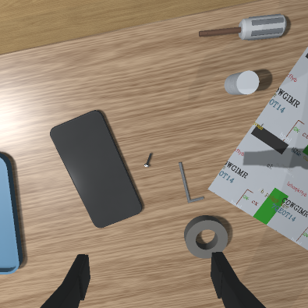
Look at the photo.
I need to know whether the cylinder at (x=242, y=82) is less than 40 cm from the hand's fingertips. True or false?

True

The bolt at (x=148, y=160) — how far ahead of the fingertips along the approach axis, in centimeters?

25.8 cm

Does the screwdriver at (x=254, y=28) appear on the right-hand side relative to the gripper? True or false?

True

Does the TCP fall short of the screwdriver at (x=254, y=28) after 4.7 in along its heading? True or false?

True

